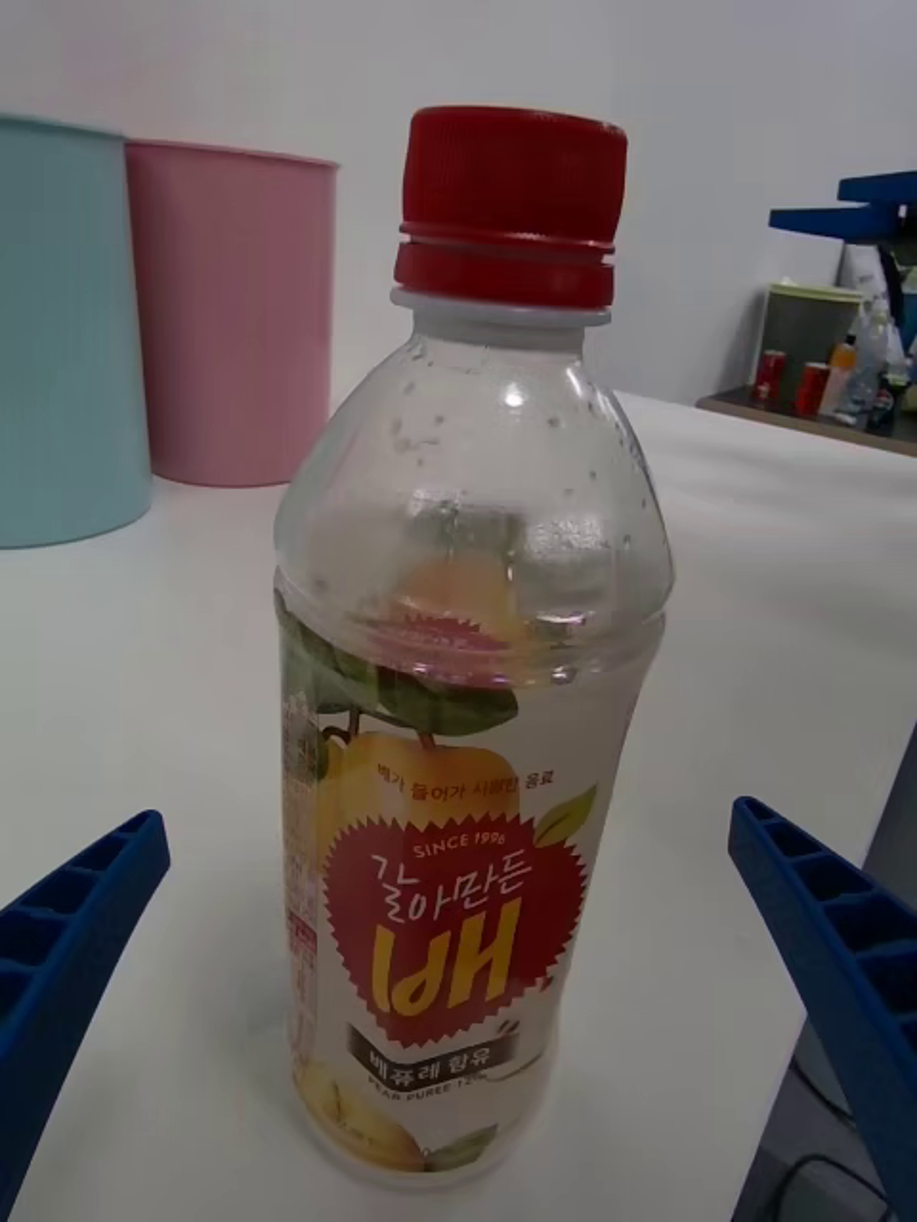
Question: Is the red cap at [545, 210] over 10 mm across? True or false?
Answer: True.

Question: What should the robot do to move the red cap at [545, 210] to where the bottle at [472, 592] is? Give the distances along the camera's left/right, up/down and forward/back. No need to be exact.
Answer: 9 mm to the left / 48 mm down / 9 mm forward.

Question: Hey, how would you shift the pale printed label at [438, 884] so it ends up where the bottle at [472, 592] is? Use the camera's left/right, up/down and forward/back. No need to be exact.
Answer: 5 mm to the right / 47 mm up / 21 mm back.

